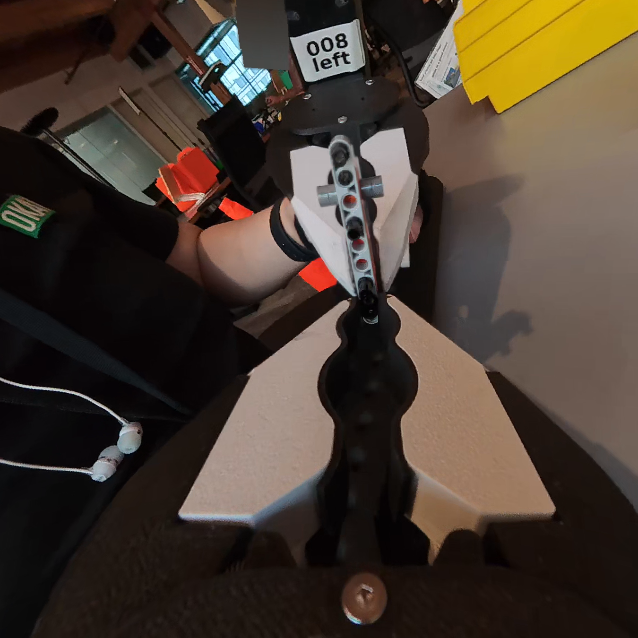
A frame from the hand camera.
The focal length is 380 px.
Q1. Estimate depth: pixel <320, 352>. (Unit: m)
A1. Close to 0.104m.

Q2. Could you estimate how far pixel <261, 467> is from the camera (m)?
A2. Roughly 0.073m.

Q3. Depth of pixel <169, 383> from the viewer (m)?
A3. It's roughly 0.295m from the lens.

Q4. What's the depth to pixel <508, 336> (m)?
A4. 0.197m, roughly.

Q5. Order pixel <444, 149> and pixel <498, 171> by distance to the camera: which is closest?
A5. The nearer one is pixel <498, 171>.

